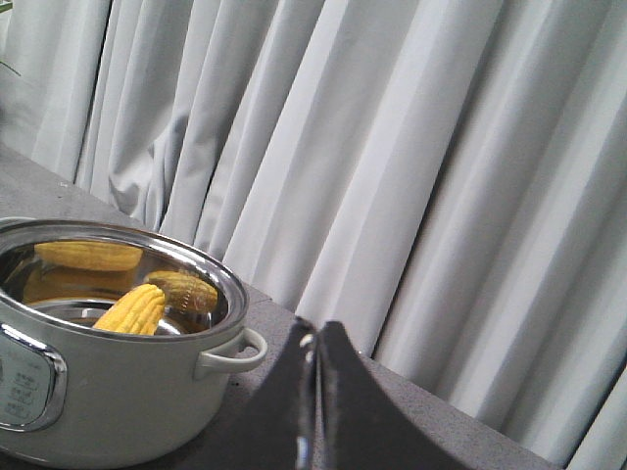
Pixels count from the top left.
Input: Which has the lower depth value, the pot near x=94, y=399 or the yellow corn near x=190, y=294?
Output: The pot is closer to the camera.
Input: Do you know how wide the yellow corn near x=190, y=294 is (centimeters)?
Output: Around 4.1 cm across.
